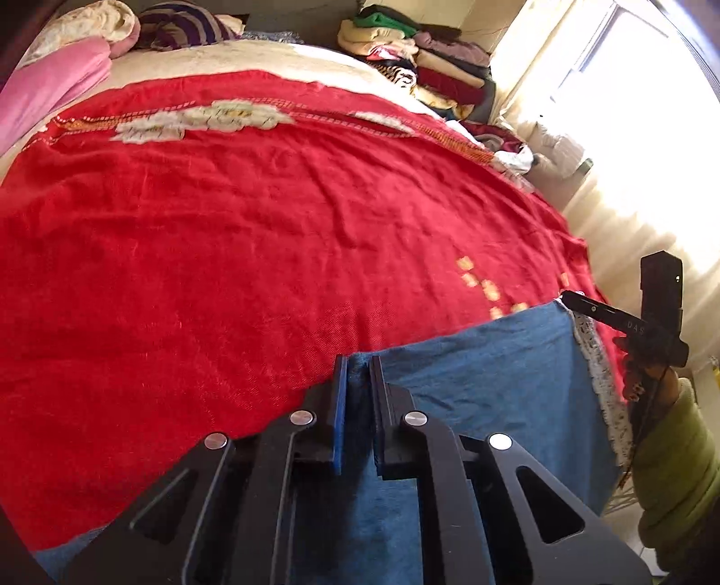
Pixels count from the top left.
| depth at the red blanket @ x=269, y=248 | 14.9cm |
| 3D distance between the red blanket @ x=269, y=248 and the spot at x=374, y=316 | 7.0cm |
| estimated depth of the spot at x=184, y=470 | 4.9cm |
